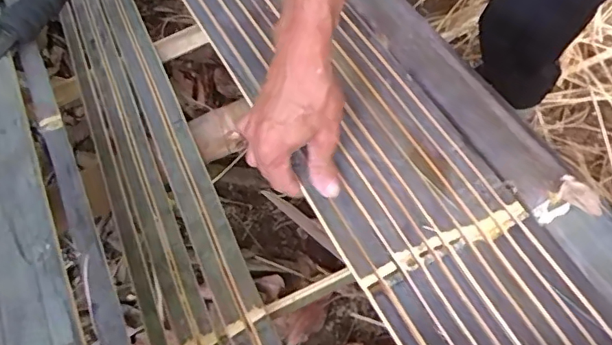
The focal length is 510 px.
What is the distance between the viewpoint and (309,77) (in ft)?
1.339

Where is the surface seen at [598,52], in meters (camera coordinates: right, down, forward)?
(0.524, -0.218, 0.975)

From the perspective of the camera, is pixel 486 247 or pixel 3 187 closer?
pixel 3 187

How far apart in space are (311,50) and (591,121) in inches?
27.43

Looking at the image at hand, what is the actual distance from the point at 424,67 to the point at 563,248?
215 mm

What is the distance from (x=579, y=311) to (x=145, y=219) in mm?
369

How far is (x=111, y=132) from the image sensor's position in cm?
51.3

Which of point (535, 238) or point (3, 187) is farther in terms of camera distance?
point (535, 238)

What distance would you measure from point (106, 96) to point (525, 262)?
43.9 cm

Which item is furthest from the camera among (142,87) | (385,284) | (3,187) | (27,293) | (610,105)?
(610,105)

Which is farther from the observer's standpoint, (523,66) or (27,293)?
(523,66)

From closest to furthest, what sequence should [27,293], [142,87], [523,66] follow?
1. [27,293]
2. [142,87]
3. [523,66]

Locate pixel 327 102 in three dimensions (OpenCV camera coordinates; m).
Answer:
(0.017, -0.058, 0.418)

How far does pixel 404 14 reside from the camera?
0.568 metres

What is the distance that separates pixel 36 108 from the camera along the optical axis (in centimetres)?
44.4

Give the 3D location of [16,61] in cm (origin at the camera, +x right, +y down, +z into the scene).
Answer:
(-29.3, -11.2, 48.3)

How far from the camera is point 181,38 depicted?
23.27 inches

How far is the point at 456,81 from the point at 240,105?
0.221 meters

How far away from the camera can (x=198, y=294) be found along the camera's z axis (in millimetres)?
423

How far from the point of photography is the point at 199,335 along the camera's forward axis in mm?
406

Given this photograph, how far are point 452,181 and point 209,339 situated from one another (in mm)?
256

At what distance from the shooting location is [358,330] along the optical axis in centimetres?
76.4

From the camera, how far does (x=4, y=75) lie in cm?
46.2
